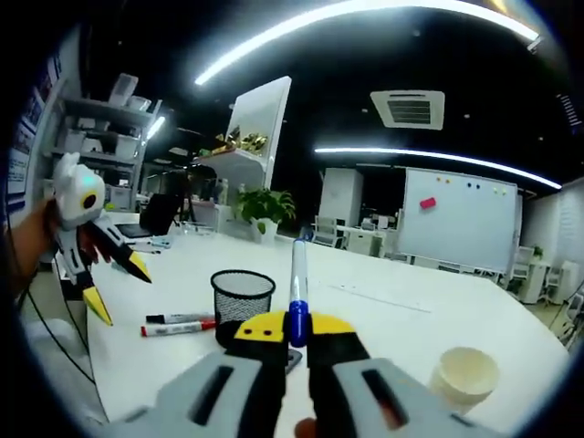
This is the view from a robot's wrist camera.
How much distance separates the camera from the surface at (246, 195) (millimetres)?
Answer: Approx. 1030 mm
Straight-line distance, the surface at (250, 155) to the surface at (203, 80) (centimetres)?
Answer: Approx. 201.6 cm
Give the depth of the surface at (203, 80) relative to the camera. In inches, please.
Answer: Approx. 76.8 in
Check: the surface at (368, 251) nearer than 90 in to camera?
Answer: No
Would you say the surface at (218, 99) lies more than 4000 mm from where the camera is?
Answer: No
